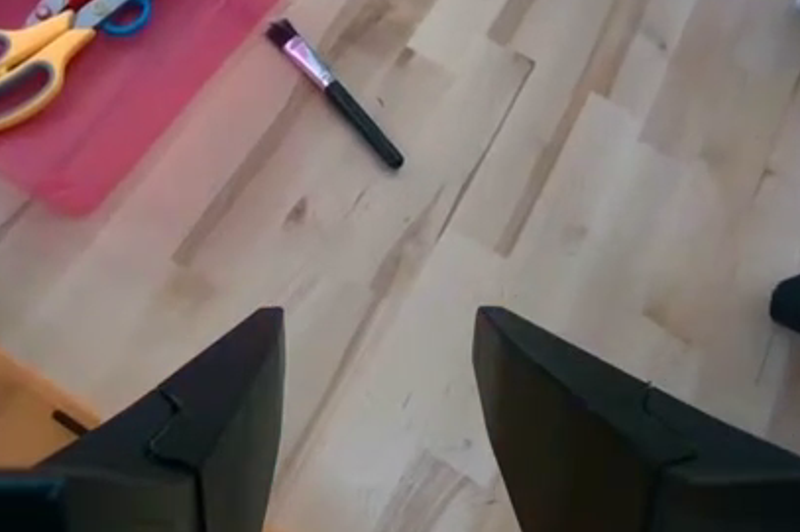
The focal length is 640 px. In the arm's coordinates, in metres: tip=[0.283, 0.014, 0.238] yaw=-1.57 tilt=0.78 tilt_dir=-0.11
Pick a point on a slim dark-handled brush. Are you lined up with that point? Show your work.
Slim dark-handled brush: pixel (284, 36)
Spot straight below the gripper: (295, 452)
Offset right in the picture ~ -0.013 m
Offset up in the picture ~ 0.274 m
Picture right, in the arm's axes = (cos(yaw), sin(yaw)) = (cos(-1.57), sin(-1.57)) = (0.001, -1.000)
Picture up, in the arm's axes = (-sin(yaw), cos(yaw)) = (1.000, 0.001)
Move = offset right * picture right + offset up * picture up = -0.013 * (0.001, -1.000) + 0.274 * (1.000, 0.001) = (0.274, 0.013) m
Target = tip + move = (0.283, 0.014) + (0.274, 0.013) = (0.557, 0.027) m
Distance to move = sqrt(0.274**2 + 0.013**2) = 0.274 m
Lined up (within 0.02 m)? 0.274 >= 0.02, so no
